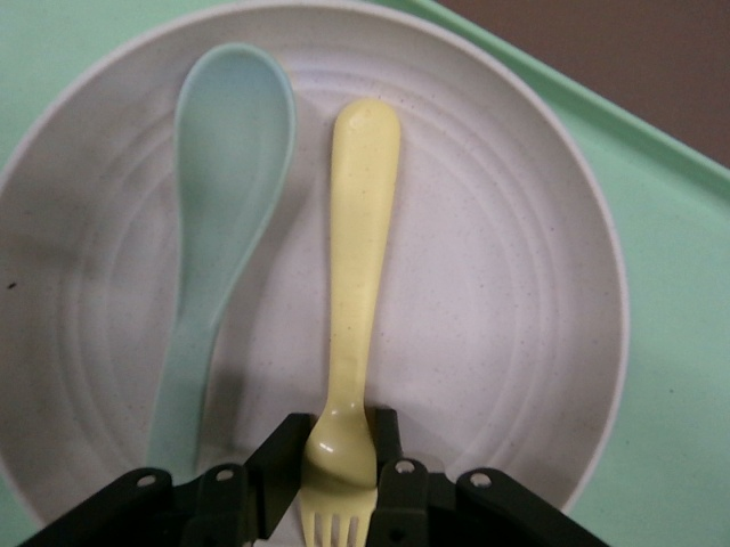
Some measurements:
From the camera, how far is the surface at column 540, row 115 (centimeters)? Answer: Its depth is about 14.9 centimeters.
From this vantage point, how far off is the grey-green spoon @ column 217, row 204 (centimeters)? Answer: Roughly 13.7 centimeters.
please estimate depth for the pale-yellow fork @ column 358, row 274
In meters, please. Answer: It's roughly 0.136 meters from the lens.
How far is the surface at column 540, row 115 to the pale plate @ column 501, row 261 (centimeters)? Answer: About 5.1 centimeters, straight-line.
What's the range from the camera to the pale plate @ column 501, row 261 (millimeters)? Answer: Its depth is about 158 millimeters.
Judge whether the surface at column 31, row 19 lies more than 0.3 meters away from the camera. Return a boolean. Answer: False
